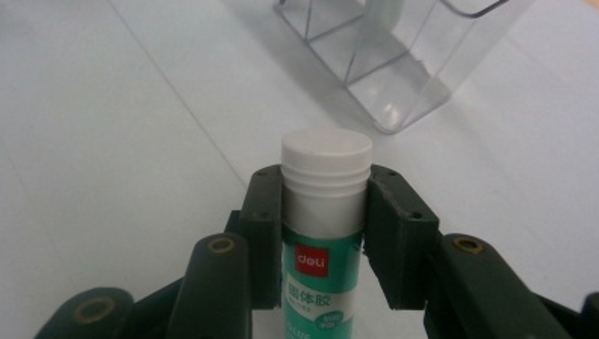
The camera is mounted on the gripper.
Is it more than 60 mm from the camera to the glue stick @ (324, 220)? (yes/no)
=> Yes
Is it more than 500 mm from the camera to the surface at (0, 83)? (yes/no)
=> No
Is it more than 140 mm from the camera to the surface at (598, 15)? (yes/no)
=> Yes
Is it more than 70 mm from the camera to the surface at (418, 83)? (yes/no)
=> Yes
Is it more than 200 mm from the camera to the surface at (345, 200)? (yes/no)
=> No
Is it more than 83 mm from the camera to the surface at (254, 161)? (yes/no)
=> Yes
